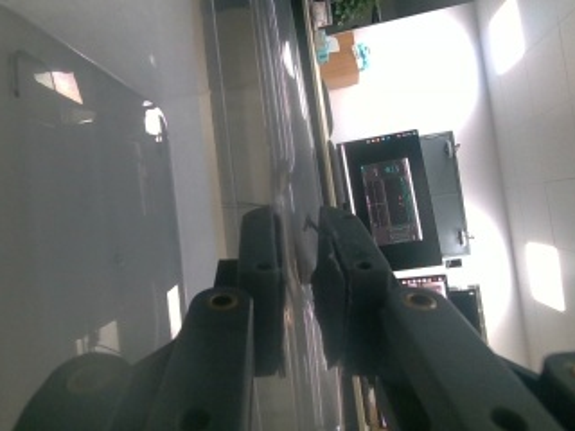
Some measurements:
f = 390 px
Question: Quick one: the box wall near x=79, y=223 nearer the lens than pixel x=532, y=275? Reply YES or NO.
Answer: YES

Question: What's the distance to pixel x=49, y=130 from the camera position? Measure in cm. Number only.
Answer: 17.6

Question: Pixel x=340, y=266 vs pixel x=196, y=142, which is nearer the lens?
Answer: pixel x=340, y=266

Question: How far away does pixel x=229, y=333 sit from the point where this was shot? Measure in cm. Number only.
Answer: 6.3

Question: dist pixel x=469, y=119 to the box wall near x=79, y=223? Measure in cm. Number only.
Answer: 423.9

